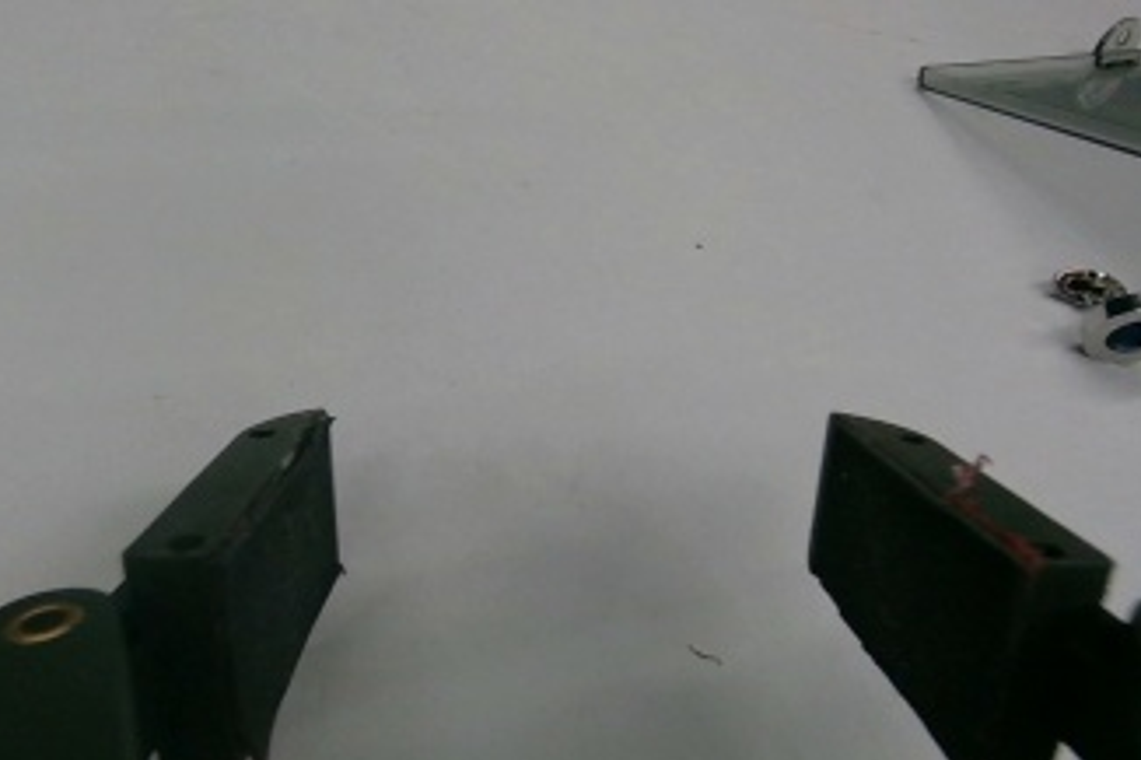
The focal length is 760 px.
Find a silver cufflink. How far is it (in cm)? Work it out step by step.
Pixel: (1135, 323)
Edge pixels: (1106, 358), (1127, 291)
Size in the image = √((1127 − 1106)² + (358 − 291)²) = 70 px
Real size ≈ 1.5 cm
Depth = focal length × real size ÷ size in the image = 760 × 1.5 ÷ 70 = 16.3 cm
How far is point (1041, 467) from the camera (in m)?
0.148
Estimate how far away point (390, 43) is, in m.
0.203
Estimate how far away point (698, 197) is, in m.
0.183
